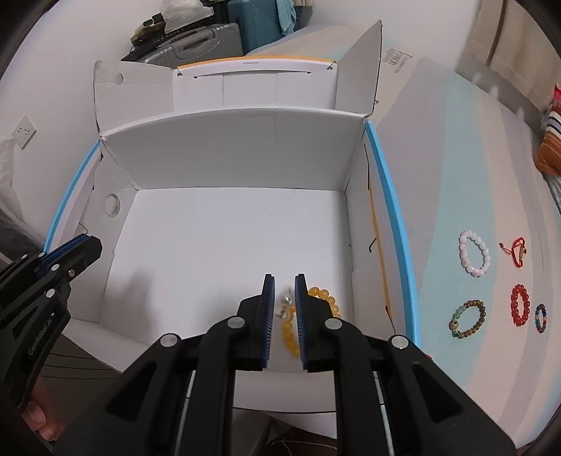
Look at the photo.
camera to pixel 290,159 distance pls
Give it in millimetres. 238mm
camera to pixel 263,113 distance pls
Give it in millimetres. 187mm
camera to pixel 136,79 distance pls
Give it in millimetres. 226mm
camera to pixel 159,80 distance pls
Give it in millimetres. 289mm
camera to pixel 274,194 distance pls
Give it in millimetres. 278mm
